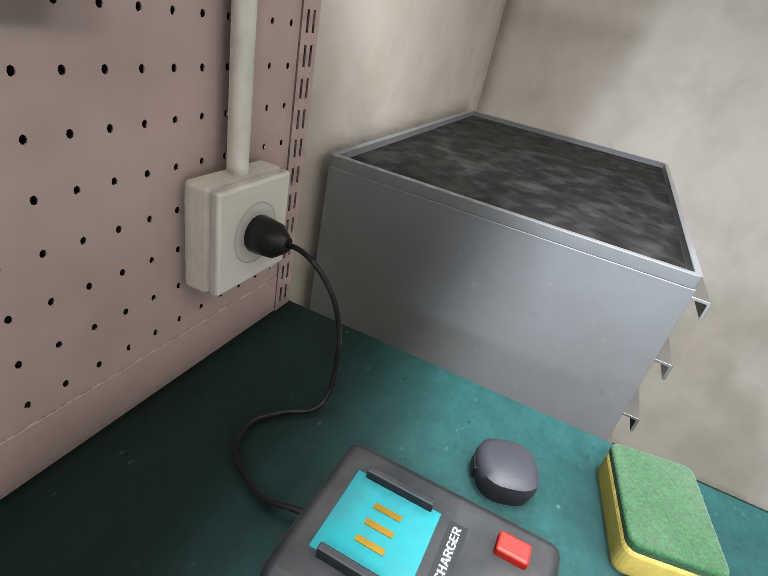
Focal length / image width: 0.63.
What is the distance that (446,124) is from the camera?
1.030m

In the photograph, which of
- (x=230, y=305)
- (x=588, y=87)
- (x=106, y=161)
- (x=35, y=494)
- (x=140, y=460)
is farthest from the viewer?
(x=588, y=87)

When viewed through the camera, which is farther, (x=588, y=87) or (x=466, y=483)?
(x=588, y=87)

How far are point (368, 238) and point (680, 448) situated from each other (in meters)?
1.271

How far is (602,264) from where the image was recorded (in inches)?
21.80

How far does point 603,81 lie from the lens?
1.151 meters

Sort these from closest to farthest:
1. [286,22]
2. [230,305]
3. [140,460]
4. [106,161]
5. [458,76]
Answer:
[106,161] → [140,460] → [286,22] → [230,305] → [458,76]

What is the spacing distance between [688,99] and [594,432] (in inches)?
33.99

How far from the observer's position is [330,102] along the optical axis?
0.624 metres

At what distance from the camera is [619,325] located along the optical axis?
1.877 feet

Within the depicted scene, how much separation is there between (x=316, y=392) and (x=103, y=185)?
0.234 meters

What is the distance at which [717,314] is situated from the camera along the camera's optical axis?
1240mm

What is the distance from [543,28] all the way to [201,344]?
3.695 ft

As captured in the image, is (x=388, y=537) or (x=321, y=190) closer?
(x=388, y=537)

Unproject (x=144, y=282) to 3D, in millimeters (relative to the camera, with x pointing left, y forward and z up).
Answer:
(166, 341, 4)

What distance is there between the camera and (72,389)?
318 mm

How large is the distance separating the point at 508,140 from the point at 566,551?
2.741ft

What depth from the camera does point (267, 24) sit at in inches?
14.02

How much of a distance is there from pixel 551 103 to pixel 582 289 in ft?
2.656

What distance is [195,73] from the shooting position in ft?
1.029

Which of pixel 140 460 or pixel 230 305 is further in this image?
pixel 230 305

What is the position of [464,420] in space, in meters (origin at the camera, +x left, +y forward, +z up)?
(-0.072, 0.435, -0.118)

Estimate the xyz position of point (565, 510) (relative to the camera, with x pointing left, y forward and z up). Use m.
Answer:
(-0.138, 0.372, -0.169)
